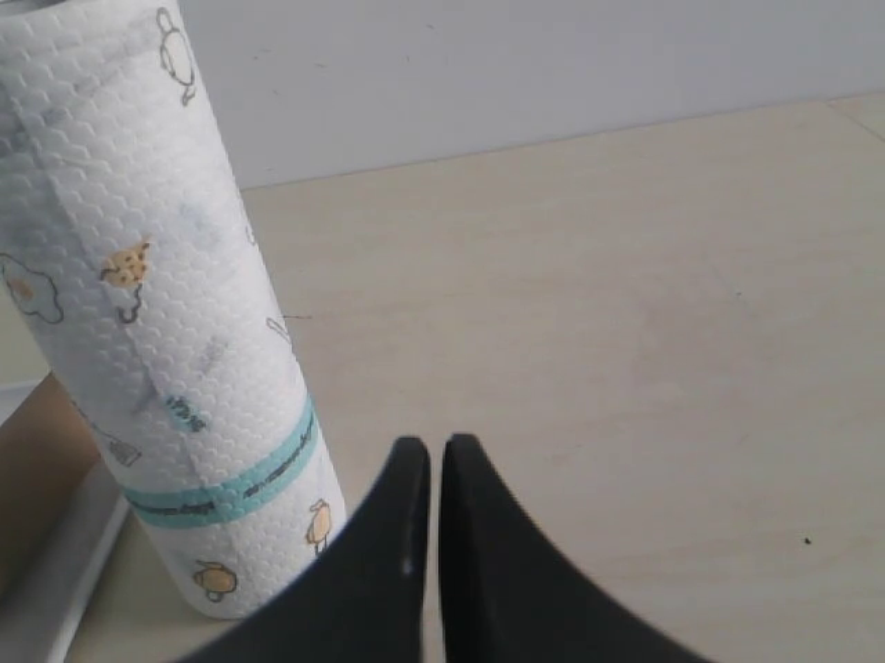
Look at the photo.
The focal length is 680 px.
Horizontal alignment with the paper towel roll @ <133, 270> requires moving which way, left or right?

left

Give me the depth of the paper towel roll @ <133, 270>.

20.9 cm

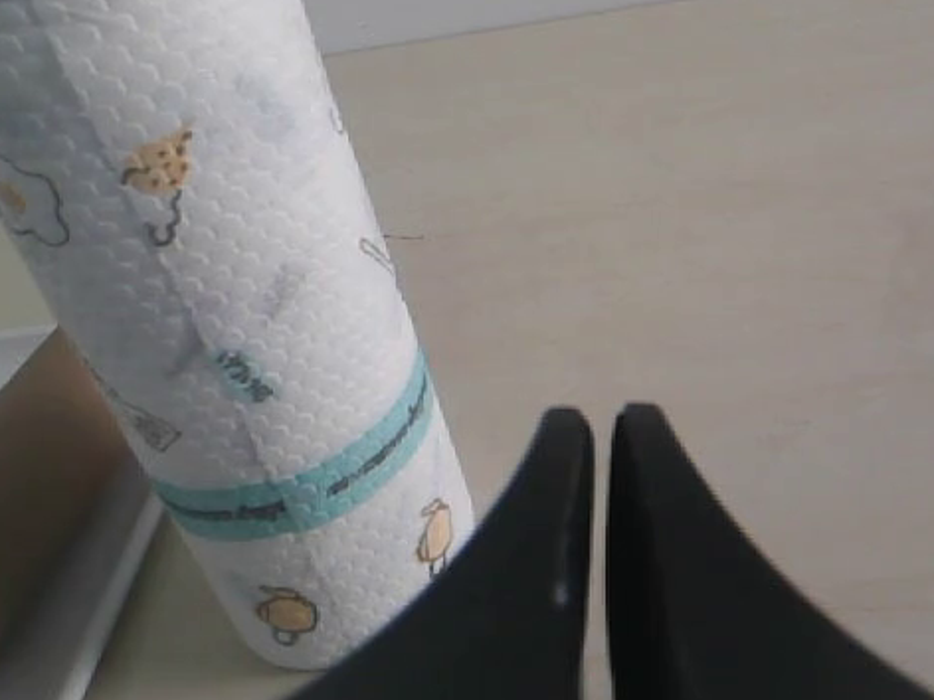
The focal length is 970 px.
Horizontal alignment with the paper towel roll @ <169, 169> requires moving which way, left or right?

left

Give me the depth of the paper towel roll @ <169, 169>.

20.9 cm

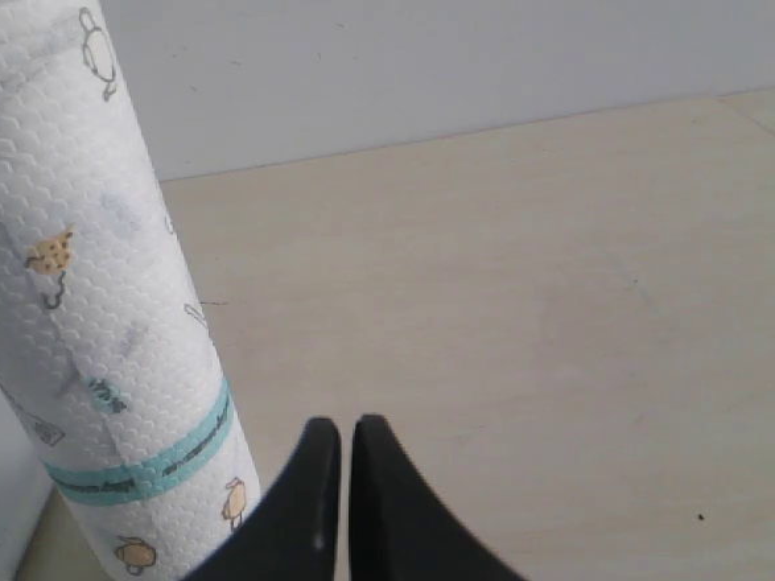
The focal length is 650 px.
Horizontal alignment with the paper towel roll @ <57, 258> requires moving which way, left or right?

left

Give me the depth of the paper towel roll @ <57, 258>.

21.0 cm

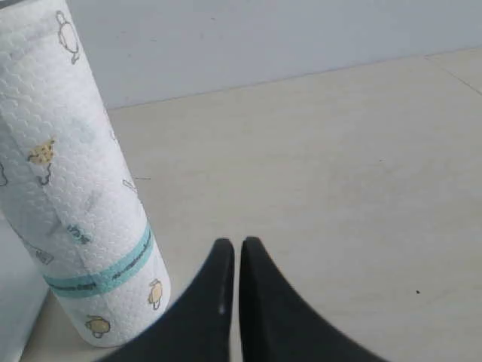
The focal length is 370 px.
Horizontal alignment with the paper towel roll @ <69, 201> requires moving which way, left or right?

left

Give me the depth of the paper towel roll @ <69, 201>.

22.4 cm

